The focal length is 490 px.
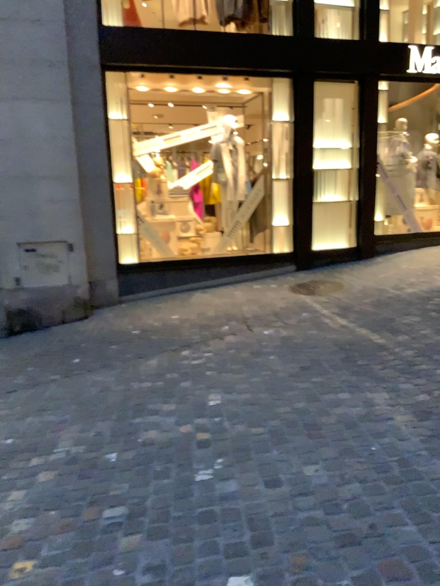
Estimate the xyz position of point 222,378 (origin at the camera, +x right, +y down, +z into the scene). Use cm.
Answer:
(2, 68, 363)

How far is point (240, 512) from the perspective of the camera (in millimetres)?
2021

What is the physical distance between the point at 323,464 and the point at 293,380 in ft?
3.65

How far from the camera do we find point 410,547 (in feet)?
5.63

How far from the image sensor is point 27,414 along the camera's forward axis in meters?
3.42

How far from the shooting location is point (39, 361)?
4.58 meters

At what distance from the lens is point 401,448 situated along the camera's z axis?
2.35 meters

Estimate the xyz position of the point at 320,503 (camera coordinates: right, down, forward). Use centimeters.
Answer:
(42, 89, 201)

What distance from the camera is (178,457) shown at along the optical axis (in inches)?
99.7

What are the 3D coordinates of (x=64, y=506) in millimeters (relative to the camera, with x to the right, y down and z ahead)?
(-711, 1008, 2250)

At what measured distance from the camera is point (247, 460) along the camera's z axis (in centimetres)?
243

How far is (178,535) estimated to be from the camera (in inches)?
76.3

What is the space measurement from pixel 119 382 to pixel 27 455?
1.09m

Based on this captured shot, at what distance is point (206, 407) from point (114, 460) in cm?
72

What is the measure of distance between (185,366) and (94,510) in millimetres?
1874

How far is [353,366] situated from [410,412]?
0.82m

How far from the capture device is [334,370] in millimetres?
3467
